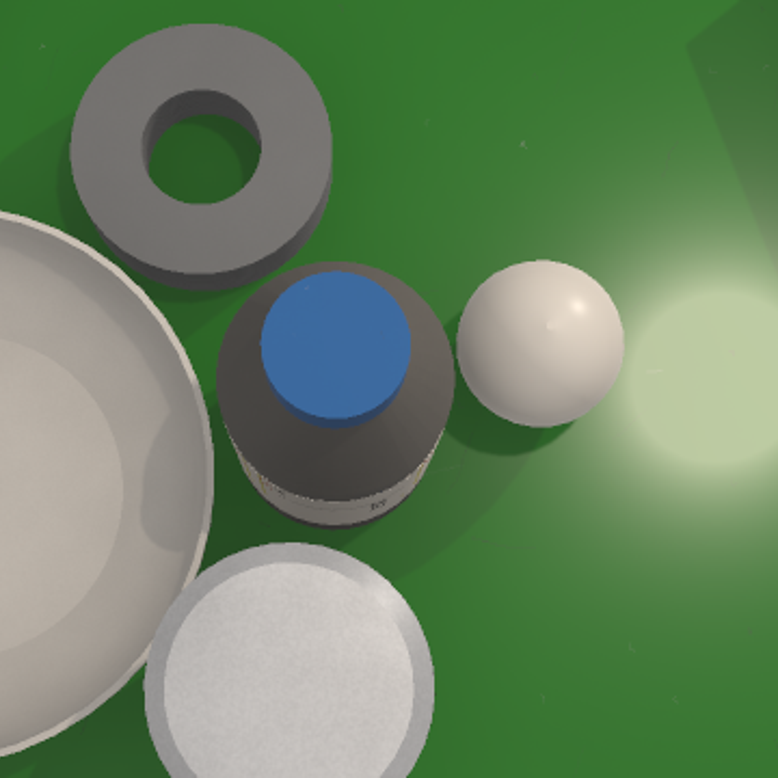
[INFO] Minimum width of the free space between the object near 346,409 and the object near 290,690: 15 mm
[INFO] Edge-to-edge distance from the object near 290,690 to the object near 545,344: 59 mm
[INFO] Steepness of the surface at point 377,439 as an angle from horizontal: 59 degrees
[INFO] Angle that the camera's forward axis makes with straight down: 11 degrees
